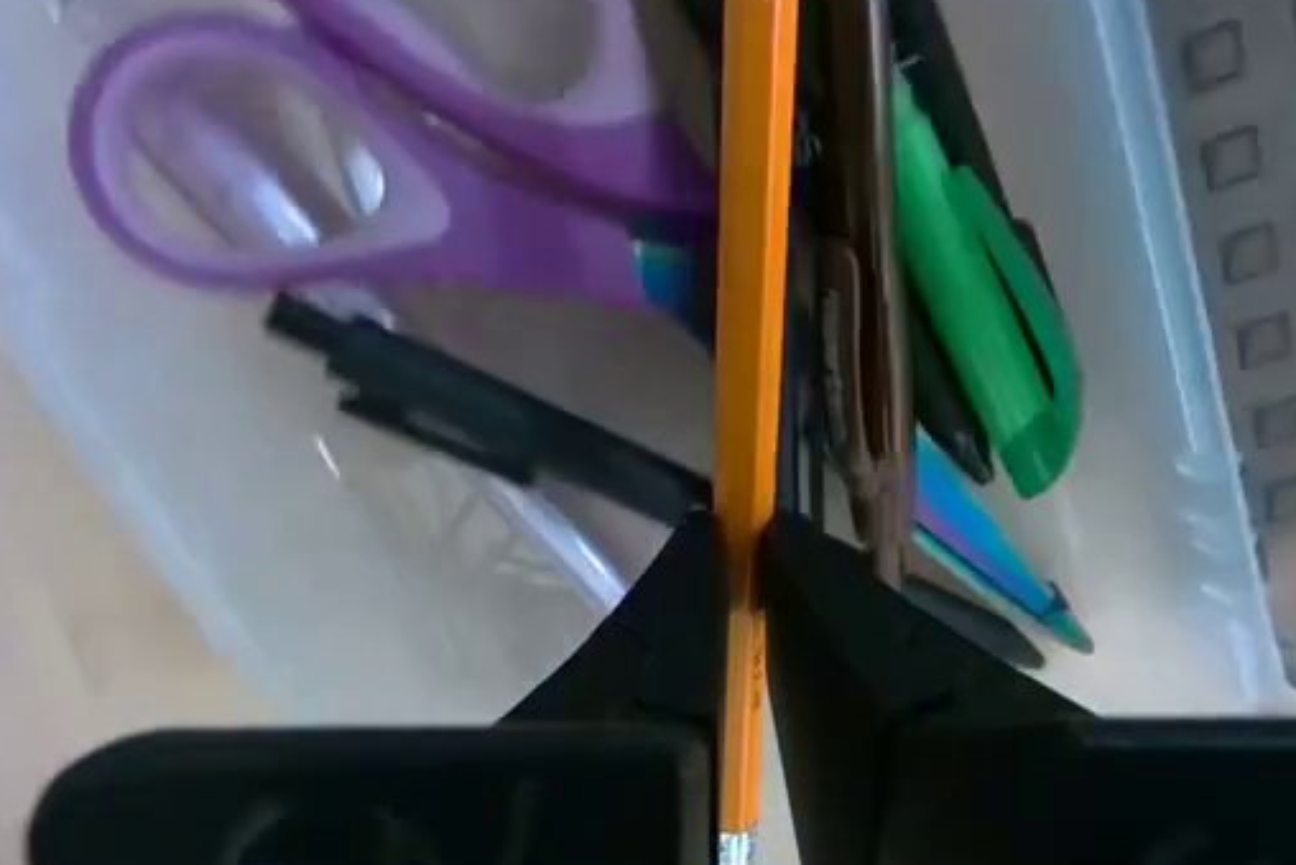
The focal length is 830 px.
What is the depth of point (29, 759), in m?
0.146
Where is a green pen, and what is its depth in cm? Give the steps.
Position in the image: (973, 269)
Edge pixels: (926, 306), (1026, 255)
Span in pixels = sqrt((1026 - 926)^2 + (306 - 255)^2) = 112 px
Physical span: about 1.8 cm
Distance = focal length * physical span / span in pixels = 830 * 1.8 / 112 = 13.3 cm
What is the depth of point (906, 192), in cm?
11.8
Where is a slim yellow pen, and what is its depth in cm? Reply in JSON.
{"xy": [751, 292], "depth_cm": 9.2}
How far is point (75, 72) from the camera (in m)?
0.117
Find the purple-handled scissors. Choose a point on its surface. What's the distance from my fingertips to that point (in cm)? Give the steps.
Where the fingertips would meet: at (765, 558), depth: about 10.9 cm
Purple-handled scissors: at (529, 182), depth: about 11.4 cm
Ahead = object depth - fingertip depth = 11.4 - 10.9 = 0.5 cm
Right of the fingertips: about -3.2 cm
Down from the fingertips: about -5.1 cm
Straight-line distance = sqrt(ahead^2 + right^2 + down^2) = sqrt(0.5^2 + (-3.2)^2 + (-5.1)^2) = 6.0 cm
